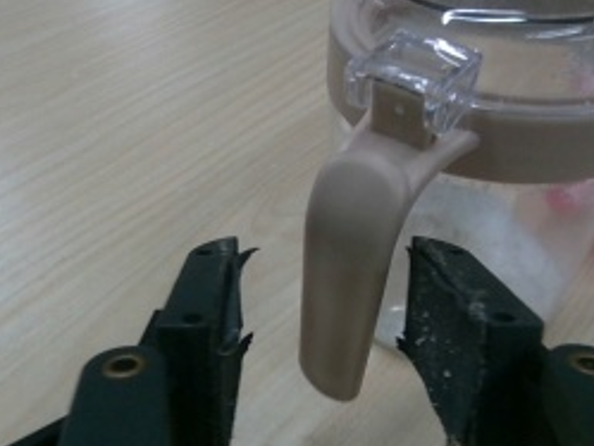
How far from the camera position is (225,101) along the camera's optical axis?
0.269m

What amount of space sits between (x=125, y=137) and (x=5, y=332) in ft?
0.364

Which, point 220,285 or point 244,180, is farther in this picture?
point 244,180

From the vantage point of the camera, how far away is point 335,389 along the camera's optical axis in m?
0.125

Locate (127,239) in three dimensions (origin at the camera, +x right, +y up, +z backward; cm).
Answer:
(-6.7, -0.7, -20.1)

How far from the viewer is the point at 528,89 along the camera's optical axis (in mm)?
96

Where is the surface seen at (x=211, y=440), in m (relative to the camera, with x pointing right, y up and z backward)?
(-0.013, -0.033, -0.078)

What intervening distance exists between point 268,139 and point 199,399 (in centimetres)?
18.1

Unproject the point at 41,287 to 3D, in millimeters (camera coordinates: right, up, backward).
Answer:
(-93, -24, -186)

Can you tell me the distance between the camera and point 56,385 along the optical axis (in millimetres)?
159

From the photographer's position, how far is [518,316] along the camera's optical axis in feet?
0.246

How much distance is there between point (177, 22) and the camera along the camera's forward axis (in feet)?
1.092

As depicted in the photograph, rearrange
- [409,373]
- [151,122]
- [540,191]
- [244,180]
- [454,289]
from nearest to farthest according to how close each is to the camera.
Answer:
[454,289] < [540,191] < [409,373] < [244,180] < [151,122]

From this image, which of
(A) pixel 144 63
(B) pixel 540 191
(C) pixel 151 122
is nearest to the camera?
(B) pixel 540 191

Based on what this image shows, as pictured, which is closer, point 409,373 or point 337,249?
point 337,249

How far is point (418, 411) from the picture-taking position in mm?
151

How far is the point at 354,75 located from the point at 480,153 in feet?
0.096

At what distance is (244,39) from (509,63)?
244 millimetres

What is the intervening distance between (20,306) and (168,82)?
15.0 cm

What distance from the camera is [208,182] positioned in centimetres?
22.4

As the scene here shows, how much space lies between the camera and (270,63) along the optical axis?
0.967 feet

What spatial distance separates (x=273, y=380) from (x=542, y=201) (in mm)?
93

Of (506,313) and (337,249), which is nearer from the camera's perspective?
(506,313)
